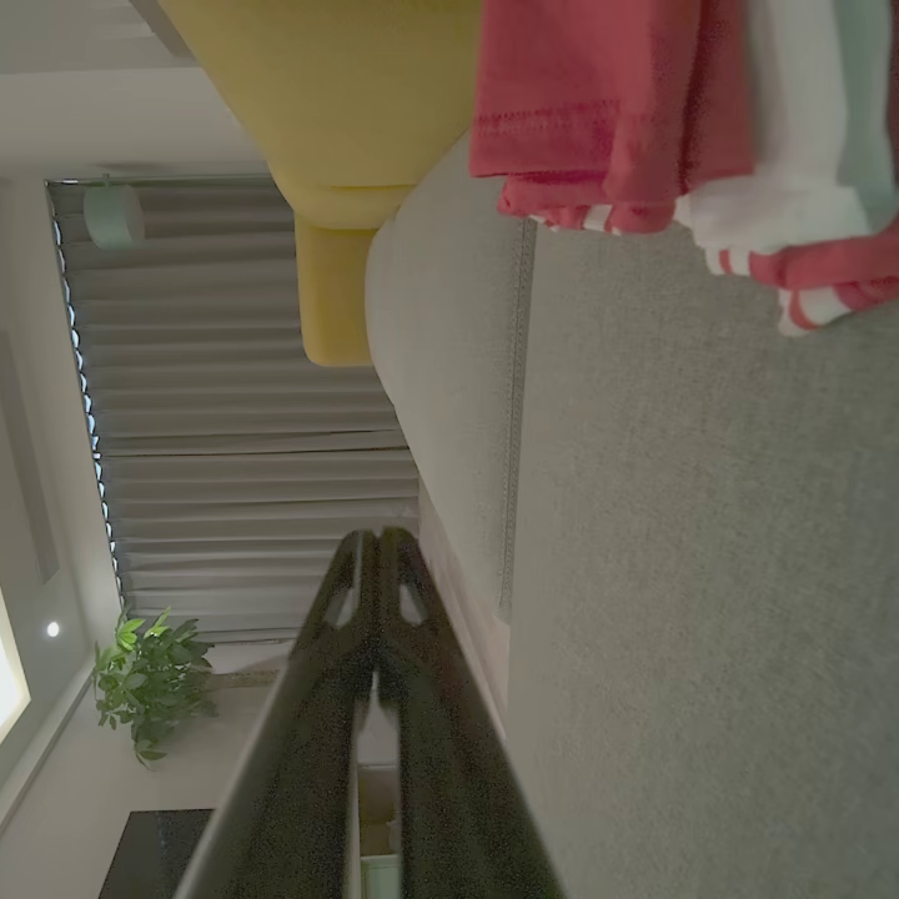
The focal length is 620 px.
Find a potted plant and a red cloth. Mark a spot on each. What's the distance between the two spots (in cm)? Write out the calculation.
Potted plant: at (151, 669), depth ≈ 309.4 cm
Red cloth: at (612, 122), depth ≈ 22.6 cm
Difference in the image plane ≈ 155.6 cm
Depth difference = 309.4 − 22.6 = 286.8 cm
Straight-line distance = √(difference in the image plane² + depth difference²) = √(155.6² + 286.8²) = 326.3 cm
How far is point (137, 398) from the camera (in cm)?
285.4
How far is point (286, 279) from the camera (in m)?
2.716
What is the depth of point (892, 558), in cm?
21.7
